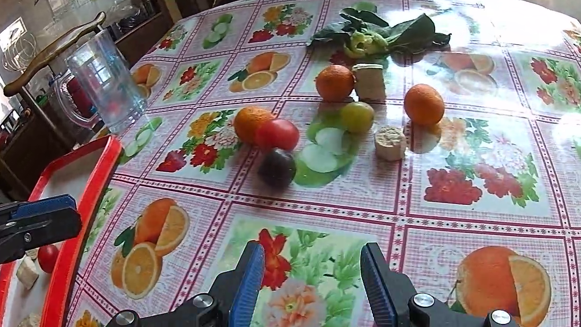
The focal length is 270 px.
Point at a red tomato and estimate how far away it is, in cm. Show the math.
Location: (277, 134)
Opposite edges: (256, 133), (299, 135)
Size in pixels = √((299 - 256)² + (135 - 133)²) = 43 px
Physical size ≈ 3.4 cm
Distance from the camera = focal length · physical size / size in pixels = 270 · 3.4 / 43 = 21.3 cm
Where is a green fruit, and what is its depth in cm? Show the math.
Location: (356, 116)
Opposite edges: (339, 118), (374, 118)
Size in pixels = 374 - 339 = 35 px
Physical size ≈ 2.7 cm
Distance from the camera = focal length · physical size / size in pixels = 270 · 2.7 / 35 = 20.8 cm
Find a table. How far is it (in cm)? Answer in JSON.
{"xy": [479, 210], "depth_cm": 15.0}
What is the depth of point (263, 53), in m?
0.351
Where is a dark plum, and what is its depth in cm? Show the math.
Location: (277, 167)
Opposite edges: (269, 185), (287, 151)
Size in pixels = √((287 - 269)² + (185 - 151)²) = 38 px
Physical size ≈ 2.6 cm
Distance from the camera = focal length · physical size / size in pixels = 270 · 2.6 / 38 = 18.5 cm
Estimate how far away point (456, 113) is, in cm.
21.0
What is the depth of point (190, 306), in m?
0.072
